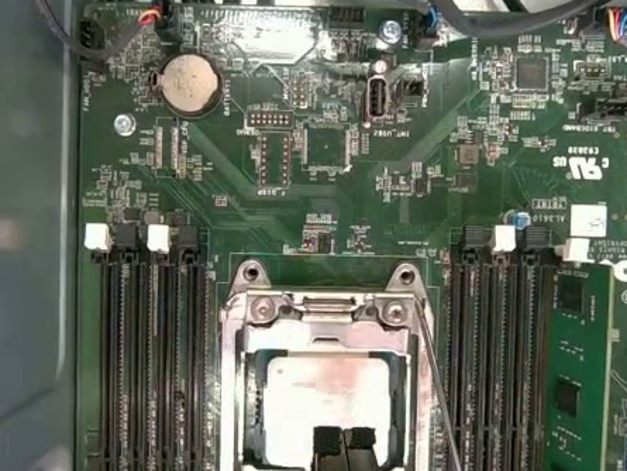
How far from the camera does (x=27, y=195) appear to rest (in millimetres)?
169

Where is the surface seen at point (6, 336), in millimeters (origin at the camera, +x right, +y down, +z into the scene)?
(-87, 29, 158)

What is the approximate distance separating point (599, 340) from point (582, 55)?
103mm

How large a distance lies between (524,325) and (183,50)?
0.514ft

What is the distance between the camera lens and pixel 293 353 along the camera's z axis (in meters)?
0.196

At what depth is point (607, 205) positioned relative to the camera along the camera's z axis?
203mm

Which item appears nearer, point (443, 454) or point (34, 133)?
point (34, 133)

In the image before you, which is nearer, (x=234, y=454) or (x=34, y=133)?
(x=34, y=133)

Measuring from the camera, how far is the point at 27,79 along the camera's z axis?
6.55 inches

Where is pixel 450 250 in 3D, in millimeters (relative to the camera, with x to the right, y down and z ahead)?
(49, 5, 202)

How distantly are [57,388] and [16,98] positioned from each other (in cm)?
9.7

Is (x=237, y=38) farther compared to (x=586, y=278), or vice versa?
(x=237, y=38)

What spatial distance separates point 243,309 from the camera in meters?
0.198

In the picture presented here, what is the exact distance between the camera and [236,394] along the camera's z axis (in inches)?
7.86

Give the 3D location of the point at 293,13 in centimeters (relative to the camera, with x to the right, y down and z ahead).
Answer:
(-0.7, -8.0, 20.0)

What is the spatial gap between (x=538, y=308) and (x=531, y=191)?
42 mm

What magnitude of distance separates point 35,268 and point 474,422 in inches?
6.23

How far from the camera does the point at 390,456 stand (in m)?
0.197

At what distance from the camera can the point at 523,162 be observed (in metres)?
0.202

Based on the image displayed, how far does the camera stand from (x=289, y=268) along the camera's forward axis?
0.660 ft

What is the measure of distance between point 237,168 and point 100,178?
4.9 cm
